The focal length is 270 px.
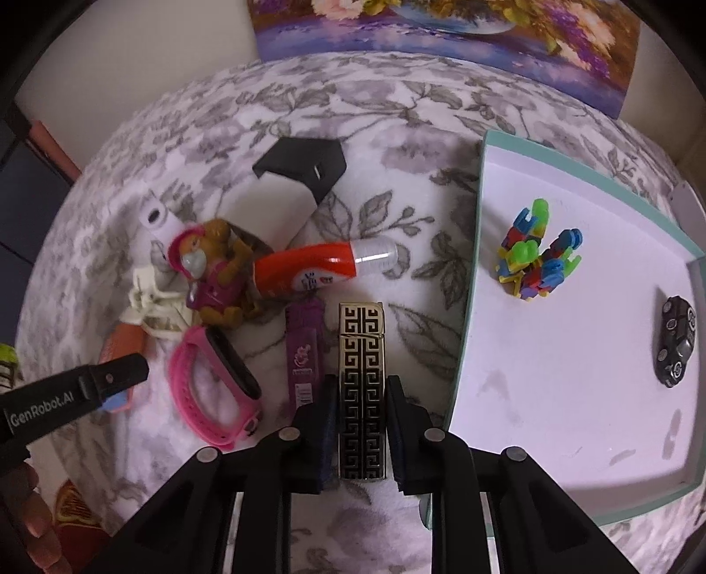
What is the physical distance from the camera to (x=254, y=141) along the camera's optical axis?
0.671 feet

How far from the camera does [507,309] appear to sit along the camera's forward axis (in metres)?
0.131

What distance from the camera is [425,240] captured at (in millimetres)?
152

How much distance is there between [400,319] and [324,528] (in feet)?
0.398

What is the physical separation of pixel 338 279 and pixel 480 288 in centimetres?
7.7

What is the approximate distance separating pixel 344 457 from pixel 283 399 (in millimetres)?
46

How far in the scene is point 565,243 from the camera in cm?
9.8

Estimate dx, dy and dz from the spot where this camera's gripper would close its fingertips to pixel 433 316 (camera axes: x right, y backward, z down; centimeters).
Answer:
(3.8, -0.9, -3.4)

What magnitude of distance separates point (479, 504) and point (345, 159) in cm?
19.7

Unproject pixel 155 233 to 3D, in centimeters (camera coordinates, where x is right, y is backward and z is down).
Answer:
(-12.4, -12.8, -4.7)

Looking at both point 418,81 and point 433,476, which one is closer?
point 433,476

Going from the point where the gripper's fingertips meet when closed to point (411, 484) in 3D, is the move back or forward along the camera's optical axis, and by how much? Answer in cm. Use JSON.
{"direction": "back", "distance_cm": 6.4}

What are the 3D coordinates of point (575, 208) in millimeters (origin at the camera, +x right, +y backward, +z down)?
(163, -144, -77)

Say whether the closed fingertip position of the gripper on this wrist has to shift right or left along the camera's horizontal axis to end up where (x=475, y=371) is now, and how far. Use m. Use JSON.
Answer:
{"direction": "right", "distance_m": 0.058}

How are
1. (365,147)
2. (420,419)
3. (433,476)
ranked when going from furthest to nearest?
(365,147)
(420,419)
(433,476)

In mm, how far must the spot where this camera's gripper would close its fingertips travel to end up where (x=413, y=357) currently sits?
30

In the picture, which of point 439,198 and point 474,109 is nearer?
point 439,198

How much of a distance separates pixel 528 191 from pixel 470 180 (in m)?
0.045

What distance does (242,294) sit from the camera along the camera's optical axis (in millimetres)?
136

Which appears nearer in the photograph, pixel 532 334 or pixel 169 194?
pixel 532 334

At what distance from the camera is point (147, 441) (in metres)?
0.132

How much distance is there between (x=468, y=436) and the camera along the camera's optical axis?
0.115 meters

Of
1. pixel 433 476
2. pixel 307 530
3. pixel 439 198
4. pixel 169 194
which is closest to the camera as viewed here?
pixel 433 476

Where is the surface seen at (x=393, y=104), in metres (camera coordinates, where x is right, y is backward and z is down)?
(0.033, -0.198, -0.192)

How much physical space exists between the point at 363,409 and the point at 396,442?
0.106 feet

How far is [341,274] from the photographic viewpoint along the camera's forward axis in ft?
0.445

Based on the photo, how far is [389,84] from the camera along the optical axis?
197 millimetres
